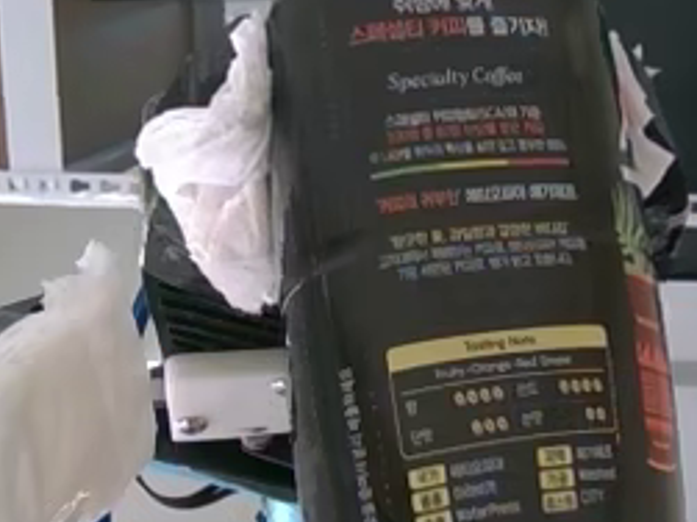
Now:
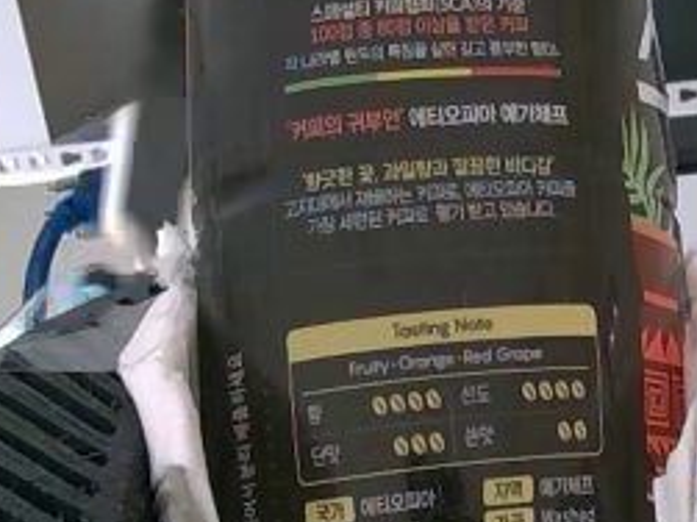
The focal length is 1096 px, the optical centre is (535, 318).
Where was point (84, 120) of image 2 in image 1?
[98, 151]
